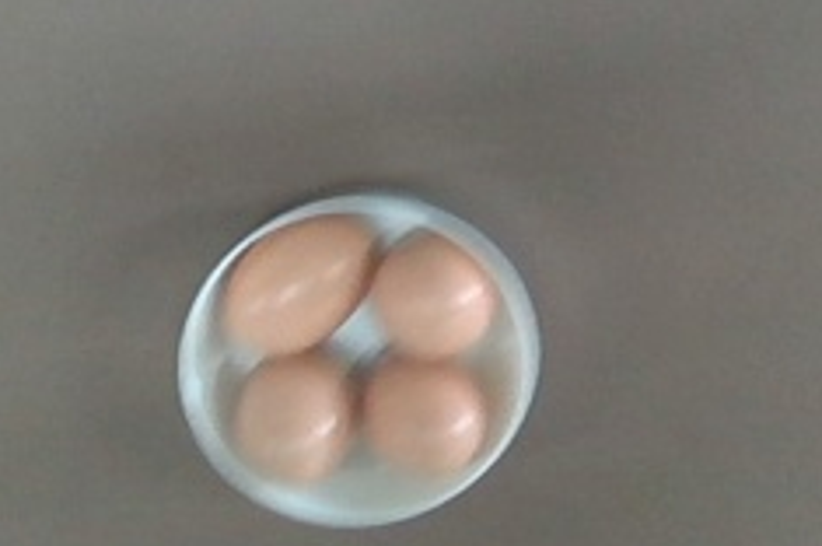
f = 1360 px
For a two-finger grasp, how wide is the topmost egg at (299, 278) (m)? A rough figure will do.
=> approximately 0.04 m
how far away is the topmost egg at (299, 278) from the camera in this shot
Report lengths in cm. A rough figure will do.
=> approximately 46 cm
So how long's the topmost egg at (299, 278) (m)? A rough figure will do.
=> approximately 0.06 m
